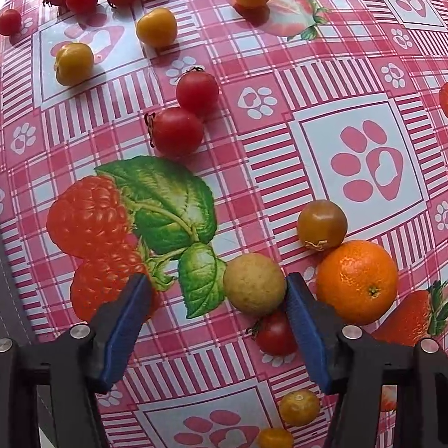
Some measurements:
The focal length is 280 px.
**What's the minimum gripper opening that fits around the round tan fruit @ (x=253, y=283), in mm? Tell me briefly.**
In reality, the round tan fruit @ (x=253, y=283) is 26 millimeters wide.

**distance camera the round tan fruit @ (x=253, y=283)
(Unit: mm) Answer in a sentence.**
In this image, the depth of the round tan fruit @ (x=253, y=283) is roughly 104 millimeters.

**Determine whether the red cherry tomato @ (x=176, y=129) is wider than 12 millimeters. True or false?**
true

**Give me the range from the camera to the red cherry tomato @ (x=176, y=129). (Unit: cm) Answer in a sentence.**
Along the camera's viewing axis, the red cherry tomato @ (x=176, y=129) is 11.1 centimeters out.

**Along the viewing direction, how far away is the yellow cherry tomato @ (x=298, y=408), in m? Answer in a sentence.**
In camera coordinates, the yellow cherry tomato @ (x=298, y=408) has a depth of 0.105 meters.

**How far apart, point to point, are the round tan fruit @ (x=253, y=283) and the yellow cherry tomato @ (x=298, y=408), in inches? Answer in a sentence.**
Measured point to point, the round tan fruit @ (x=253, y=283) and the yellow cherry tomato @ (x=298, y=408) are 2.9 inches apart.

